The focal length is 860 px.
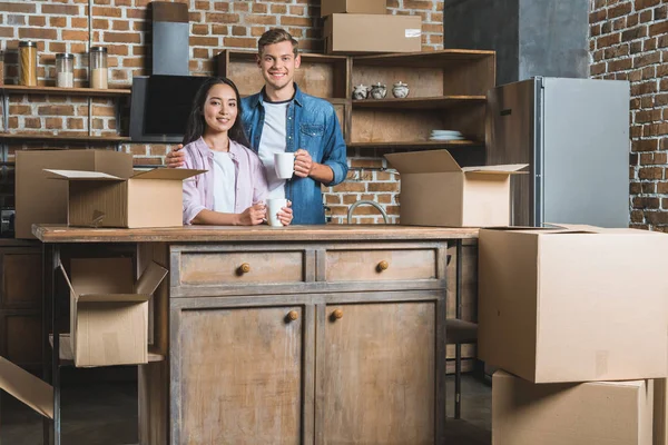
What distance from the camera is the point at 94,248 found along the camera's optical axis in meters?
4.48

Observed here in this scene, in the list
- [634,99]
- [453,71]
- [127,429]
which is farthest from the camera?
[453,71]

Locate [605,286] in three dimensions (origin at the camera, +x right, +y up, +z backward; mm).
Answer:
(834, -197, -2637)

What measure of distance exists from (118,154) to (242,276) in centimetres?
125

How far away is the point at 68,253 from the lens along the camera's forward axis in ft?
14.7

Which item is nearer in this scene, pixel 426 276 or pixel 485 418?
pixel 426 276

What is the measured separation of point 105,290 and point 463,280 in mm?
2269

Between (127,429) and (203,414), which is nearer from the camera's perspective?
(203,414)

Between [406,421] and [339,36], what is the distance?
2927mm

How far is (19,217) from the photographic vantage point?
370 centimetres

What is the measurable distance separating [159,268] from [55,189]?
120cm

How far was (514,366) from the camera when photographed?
8.90ft

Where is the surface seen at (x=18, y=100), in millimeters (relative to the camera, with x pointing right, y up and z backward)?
(-1845, 712, -5008)

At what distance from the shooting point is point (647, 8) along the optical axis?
457 cm

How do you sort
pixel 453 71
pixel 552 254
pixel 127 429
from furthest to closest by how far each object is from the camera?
1. pixel 453 71
2. pixel 127 429
3. pixel 552 254

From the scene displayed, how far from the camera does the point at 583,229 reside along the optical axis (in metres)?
2.86

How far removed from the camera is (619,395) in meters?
2.63

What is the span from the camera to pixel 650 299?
267 centimetres

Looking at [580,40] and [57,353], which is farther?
[580,40]

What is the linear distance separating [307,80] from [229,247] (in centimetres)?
297

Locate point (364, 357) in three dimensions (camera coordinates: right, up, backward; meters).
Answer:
(0.10, -0.45, -2.84)

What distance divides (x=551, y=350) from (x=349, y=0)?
125 inches

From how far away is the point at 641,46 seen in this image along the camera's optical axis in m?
4.61
